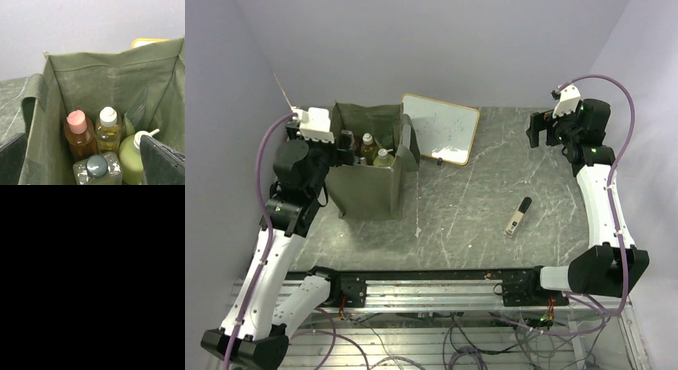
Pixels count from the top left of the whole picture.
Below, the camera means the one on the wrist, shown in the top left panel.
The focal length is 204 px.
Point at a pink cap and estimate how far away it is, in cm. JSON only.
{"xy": [77, 121], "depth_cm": 33.7}
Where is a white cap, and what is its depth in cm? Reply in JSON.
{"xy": [108, 116], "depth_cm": 35.8}
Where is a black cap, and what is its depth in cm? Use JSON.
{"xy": [96, 175], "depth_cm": 30.5}
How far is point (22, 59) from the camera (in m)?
0.648
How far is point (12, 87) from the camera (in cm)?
68.0
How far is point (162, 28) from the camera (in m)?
0.614
